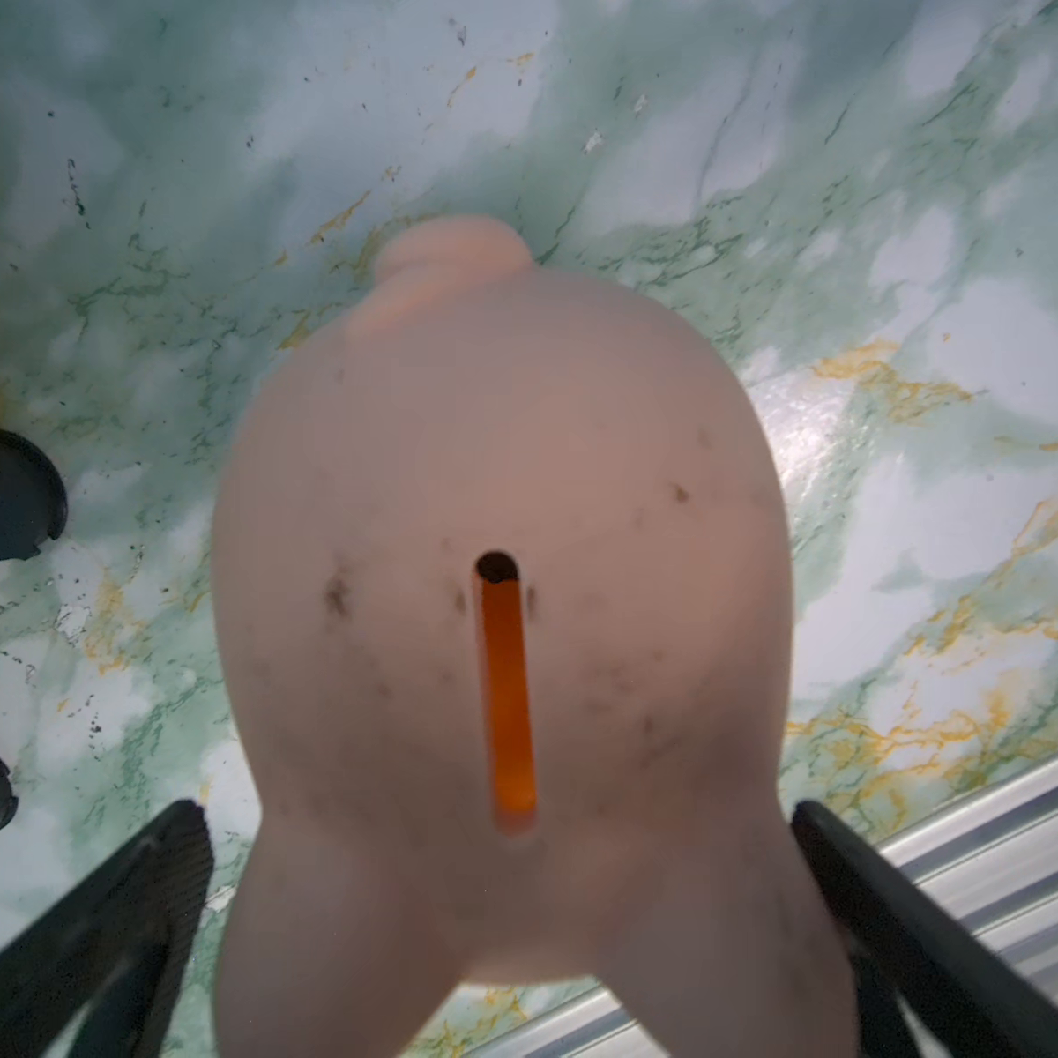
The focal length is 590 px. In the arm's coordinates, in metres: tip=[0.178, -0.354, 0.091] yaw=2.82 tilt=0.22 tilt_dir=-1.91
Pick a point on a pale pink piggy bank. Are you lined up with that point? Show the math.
Pale pink piggy bank: pixel (489, 514)
Where the gripper would land: (484, 834)
Offset right in the picture ~ 0.000 m
Offset up in the picture ~ 0.056 m
Picture right, in the arm's axes = (cos(yaw), sin(yaw)) = (cos(2.82), sin(2.82)) = (-0.949, 0.316)
Picture up, in the arm's axes = (-sin(yaw), cos(yaw)) = (-0.316, -0.949)
Move = offset right * picture right + offset up * picture up = 0.000 * (-0.949, 0.316) + 0.056 * (-0.316, -0.949) = (-0.018, -0.053) m
Goal = tip + move = (0.178, -0.354) + (-0.018, -0.053) = (0.160, -0.407) m
Length of the move = sqrt((-0.018)**2 + (-0.053)**2) = 0.056 m
Lined up (within 0.02 m)? 0.056 >= 0.02, so no
